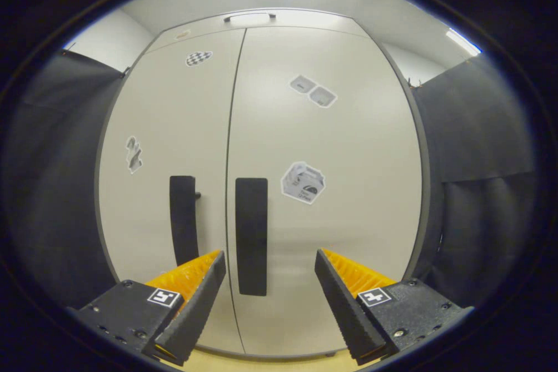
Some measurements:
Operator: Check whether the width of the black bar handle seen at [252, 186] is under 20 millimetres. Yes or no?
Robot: no
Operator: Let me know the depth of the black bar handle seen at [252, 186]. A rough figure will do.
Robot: 165 millimetres
